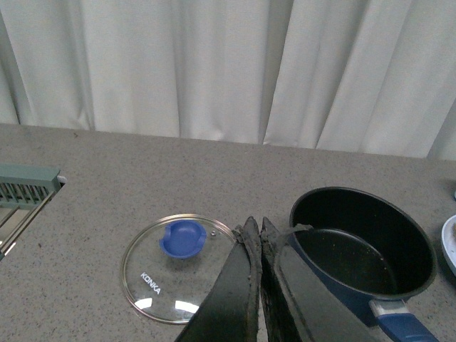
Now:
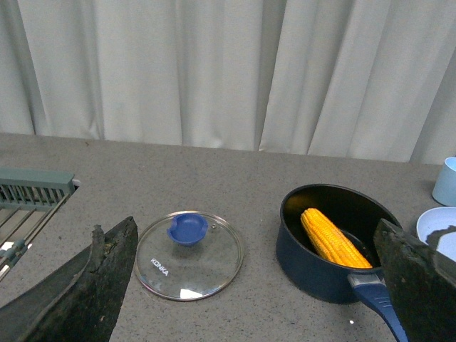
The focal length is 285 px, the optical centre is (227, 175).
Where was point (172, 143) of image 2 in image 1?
[168, 135]
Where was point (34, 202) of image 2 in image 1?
[17, 200]
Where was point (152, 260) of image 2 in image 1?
[142, 274]
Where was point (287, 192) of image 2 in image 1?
[296, 194]
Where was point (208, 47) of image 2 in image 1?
[208, 27]
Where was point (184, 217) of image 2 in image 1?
[179, 225]
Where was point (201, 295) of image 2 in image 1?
hidden
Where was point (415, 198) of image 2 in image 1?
[435, 199]
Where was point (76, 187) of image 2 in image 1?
[62, 184]
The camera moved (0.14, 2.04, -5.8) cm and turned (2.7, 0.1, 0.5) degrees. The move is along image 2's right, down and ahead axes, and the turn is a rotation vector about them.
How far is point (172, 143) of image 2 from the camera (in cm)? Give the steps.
In image 1: (168, 135)
Lens distortion: small
Corrected for the turn = (168, 135) rotated by (-2.7, -0.1, -0.5) degrees = (168, 149)
Shift in y = 149 - 143 = 6 px, too small to triangulate
Depth by eye ≈ 73.5 cm
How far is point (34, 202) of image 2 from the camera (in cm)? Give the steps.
In image 1: (17, 200)
Lens distortion: small
Corrected for the turn = (17, 200) rotated by (-2.7, -0.1, -0.5) degrees = (15, 215)
Shift in x = 15 - 34 = -19 px
Pixels from centre = 15 - 227 = -212 px
Depth = (focal length * move right - pixels from centre * move ahead) / shift = (285 * 0.14 - (-212) * (-5.8)) / (-19) = (39.9 - 1229.6) / (-19) = -1189.7 / (-19) = 62.6 cm
